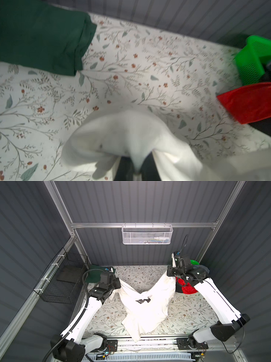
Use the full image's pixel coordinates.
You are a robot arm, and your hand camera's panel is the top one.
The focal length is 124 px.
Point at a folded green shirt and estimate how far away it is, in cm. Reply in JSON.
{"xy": [32, 33], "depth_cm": 32.5}
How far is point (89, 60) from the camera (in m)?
0.39
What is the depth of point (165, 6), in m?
0.47
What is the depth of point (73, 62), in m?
0.35
